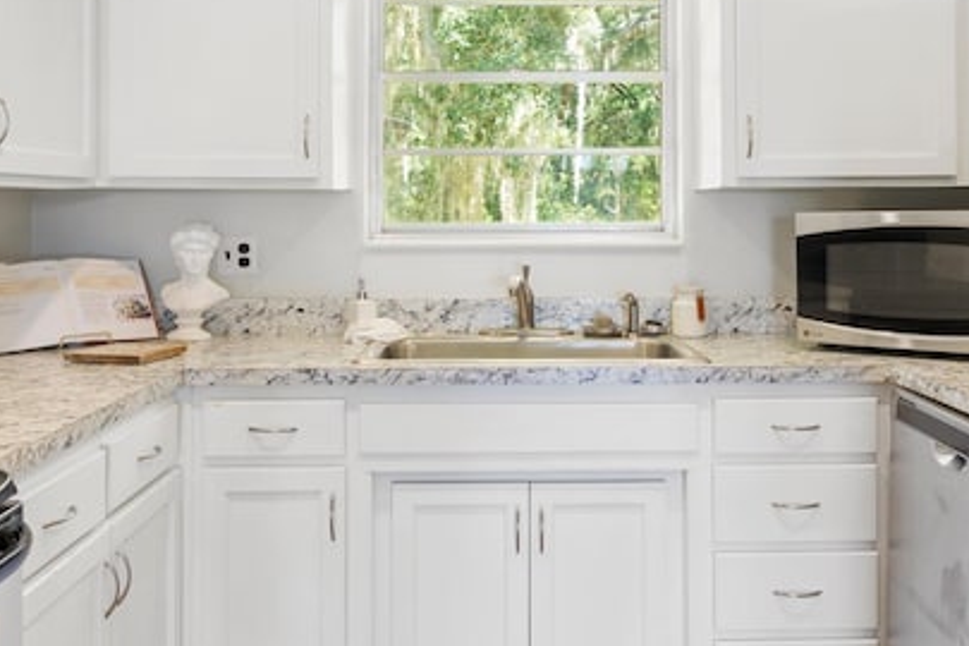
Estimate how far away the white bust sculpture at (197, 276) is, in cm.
260.2
